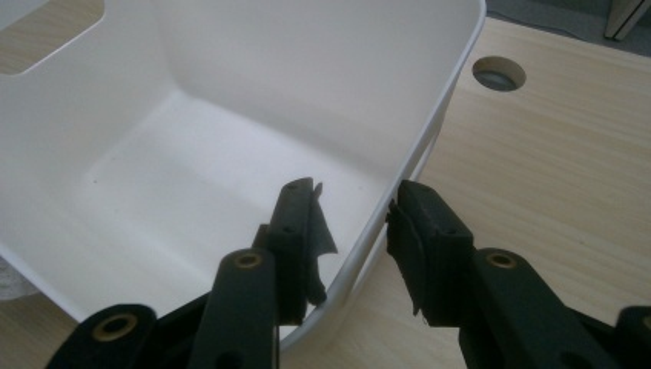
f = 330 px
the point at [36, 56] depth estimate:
0.366 m.
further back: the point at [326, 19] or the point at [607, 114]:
The point at [607, 114].
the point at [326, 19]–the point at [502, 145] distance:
0.178 m.
